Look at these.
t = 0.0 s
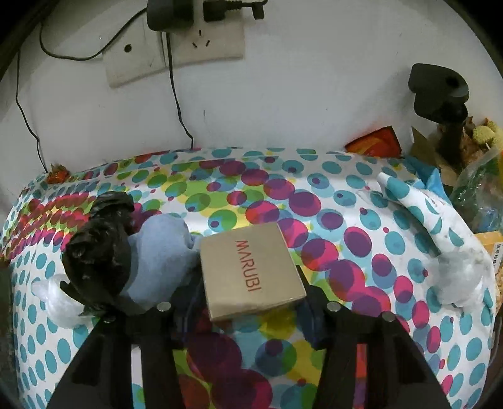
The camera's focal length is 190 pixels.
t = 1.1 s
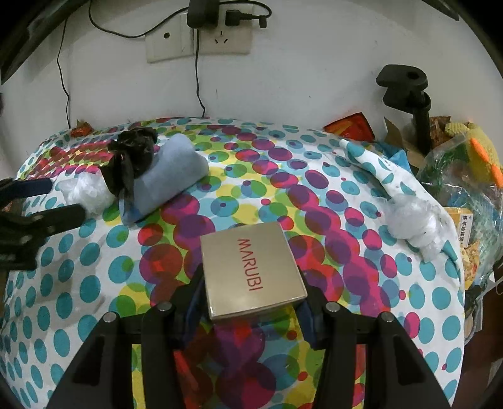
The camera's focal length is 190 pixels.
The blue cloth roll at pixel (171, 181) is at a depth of 155 mm.
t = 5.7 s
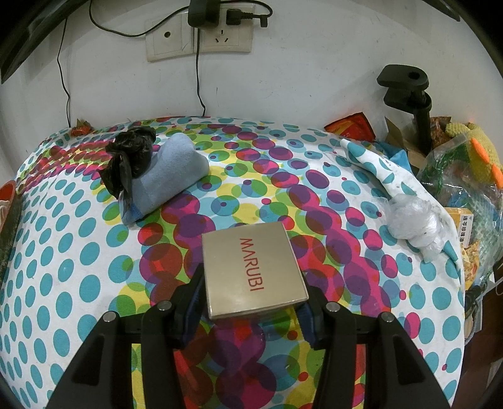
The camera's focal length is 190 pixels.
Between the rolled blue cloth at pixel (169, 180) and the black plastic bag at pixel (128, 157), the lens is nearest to the black plastic bag.
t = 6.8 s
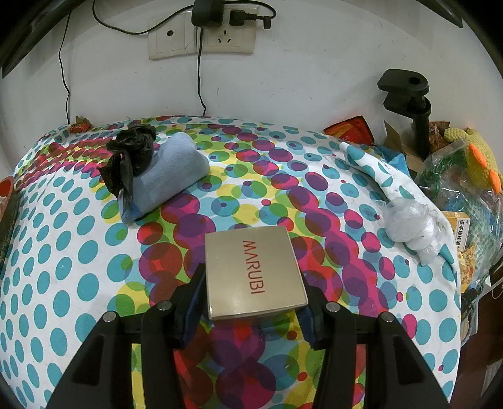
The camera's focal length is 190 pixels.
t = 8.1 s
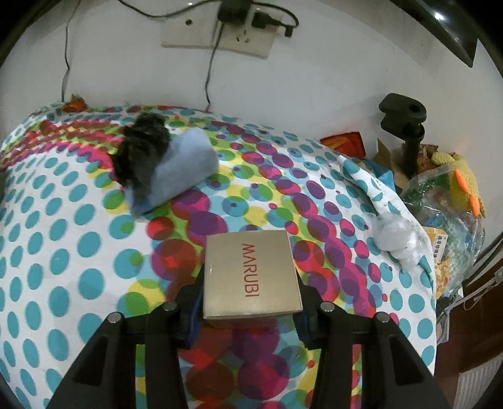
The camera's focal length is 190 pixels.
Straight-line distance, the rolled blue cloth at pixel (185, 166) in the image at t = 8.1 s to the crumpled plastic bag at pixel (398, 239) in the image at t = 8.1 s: 220 mm.
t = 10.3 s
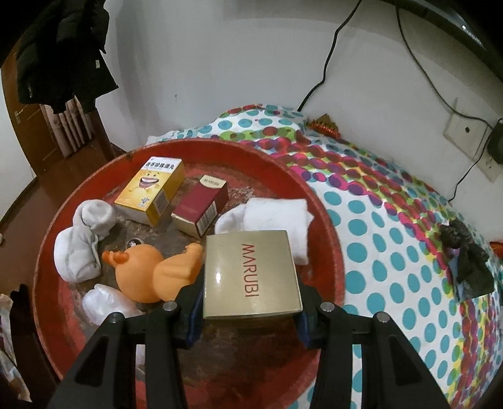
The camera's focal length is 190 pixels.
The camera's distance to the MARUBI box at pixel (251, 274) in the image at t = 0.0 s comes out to 84 mm.
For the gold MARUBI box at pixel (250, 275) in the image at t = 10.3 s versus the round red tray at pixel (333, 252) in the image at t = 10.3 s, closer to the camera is the gold MARUBI box.
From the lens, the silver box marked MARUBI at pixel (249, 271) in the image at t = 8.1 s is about 86 mm away.
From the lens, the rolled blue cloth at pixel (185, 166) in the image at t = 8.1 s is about 148 mm away.
